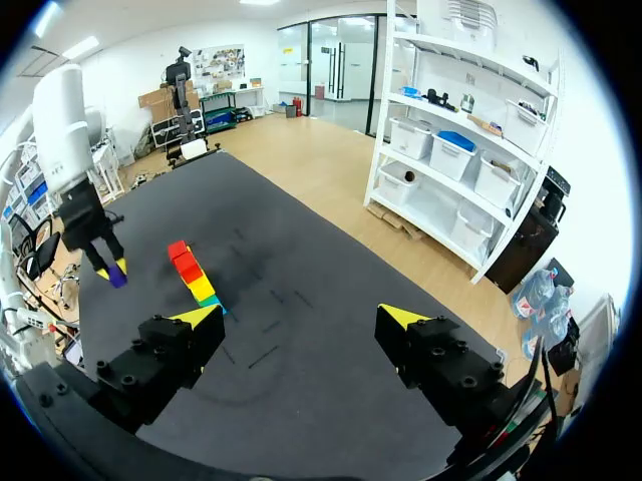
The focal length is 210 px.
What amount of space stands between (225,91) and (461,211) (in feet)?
12.643

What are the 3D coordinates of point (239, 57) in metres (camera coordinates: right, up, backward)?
(-1.202, 3.102, -2.625)

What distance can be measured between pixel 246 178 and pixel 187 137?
1925 millimetres

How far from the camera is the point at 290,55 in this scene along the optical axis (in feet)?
9.838

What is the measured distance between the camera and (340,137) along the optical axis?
2.905 metres

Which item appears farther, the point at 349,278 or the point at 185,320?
the point at 349,278

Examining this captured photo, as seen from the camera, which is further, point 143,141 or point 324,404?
point 143,141

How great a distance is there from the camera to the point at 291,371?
267mm

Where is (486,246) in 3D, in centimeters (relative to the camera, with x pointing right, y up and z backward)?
(133.0, -9.4, -116.7)

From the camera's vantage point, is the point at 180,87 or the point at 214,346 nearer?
the point at 214,346

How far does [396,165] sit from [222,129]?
3019mm

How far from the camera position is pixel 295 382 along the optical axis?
0.254 meters

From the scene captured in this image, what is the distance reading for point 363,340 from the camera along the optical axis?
0.998 ft

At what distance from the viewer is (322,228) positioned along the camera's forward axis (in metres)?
0.488

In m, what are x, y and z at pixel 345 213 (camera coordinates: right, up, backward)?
(0.299, 0.154, -1.655)

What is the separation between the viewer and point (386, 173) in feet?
4.621

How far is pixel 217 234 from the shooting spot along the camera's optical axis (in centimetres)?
47.0

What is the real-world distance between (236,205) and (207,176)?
0.760ft

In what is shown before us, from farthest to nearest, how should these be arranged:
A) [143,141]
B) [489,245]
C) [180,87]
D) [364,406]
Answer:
[143,141] > [180,87] > [489,245] > [364,406]

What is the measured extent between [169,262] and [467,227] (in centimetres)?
153.5

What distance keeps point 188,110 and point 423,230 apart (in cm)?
234.8

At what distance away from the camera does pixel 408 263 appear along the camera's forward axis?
1.304 metres

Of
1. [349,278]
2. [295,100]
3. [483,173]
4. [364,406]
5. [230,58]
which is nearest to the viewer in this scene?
[364,406]
